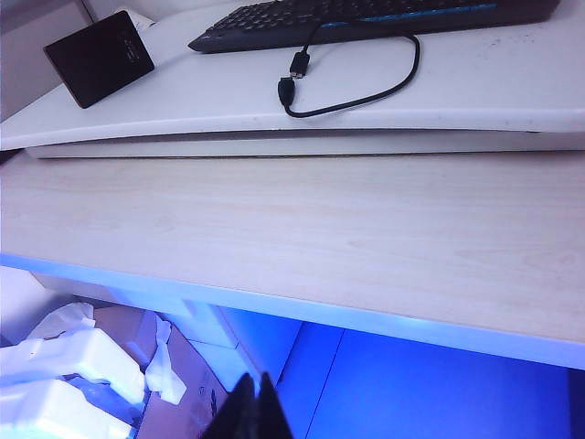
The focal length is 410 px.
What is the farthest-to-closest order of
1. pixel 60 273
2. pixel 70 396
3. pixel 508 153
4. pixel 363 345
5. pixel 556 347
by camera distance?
pixel 363 345 > pixel 70 396 > pixel 60 273 > pixel 508 153 > pixel 556 347

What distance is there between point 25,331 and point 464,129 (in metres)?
0.908

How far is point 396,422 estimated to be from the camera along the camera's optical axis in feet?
2.808

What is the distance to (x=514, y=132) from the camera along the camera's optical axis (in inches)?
12.11

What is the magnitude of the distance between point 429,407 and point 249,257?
71.2 cm

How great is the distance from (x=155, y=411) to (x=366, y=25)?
2.327 feet

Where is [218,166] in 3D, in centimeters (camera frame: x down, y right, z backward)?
(-5.6, -8.6, -45.2)

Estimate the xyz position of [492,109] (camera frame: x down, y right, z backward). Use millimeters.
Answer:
(-75, 135, -289)

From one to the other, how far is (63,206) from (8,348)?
361 millimetres

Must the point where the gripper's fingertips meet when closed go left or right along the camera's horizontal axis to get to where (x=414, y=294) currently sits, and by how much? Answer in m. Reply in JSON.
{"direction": "right", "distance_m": 0.082}

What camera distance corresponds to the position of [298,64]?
426 mm

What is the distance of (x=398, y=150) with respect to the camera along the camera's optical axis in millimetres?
368

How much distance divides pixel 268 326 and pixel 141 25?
68.5 cm

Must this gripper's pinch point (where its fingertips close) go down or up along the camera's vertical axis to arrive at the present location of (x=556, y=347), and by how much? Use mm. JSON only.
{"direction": "down", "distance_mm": 31}

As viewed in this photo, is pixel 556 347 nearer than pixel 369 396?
Yes

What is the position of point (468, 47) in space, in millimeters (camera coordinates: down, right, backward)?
(-151, 151, -370)

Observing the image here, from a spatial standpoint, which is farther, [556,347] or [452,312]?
[452,312]

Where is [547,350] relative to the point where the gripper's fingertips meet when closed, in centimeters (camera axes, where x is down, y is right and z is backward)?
(3.4, 14.2, -12.8)

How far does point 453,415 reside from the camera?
2.748ft

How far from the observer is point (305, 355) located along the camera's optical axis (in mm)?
1025

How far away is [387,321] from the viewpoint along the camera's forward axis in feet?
0.855

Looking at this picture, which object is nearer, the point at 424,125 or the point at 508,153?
the point at 424,125

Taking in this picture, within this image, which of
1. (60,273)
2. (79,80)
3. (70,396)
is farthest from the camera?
(70,396)

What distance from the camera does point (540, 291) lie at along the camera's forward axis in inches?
9.50

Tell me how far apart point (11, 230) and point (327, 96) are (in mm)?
379

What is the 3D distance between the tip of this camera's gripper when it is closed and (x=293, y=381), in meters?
0.950

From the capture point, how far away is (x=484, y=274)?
26.0 cm
